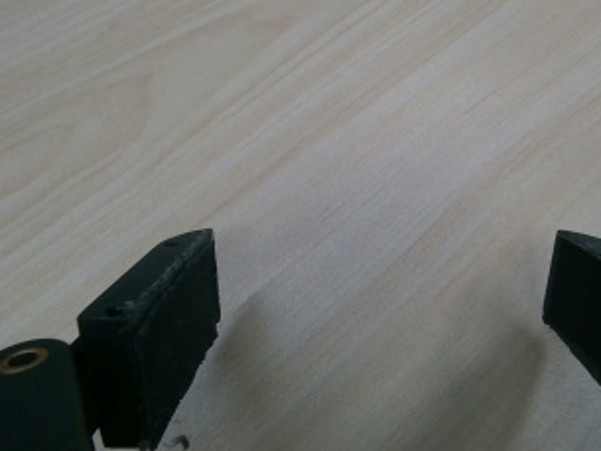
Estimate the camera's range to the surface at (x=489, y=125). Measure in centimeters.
The surface at (x=489, y=125) sits about 13.3 centimeters away.
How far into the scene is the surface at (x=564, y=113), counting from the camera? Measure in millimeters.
That's 132 millimeters.
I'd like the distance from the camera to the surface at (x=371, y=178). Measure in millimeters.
The surface at (x=371, y=178) sits about 129 millimeters away.
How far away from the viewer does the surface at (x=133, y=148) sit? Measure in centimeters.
The camera is 14.6 centimeters from the surface at (x=133, y=148).
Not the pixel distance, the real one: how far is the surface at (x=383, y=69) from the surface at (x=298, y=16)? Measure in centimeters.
It comes to 4.3 centimeters.
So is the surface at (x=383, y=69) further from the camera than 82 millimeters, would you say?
Yes
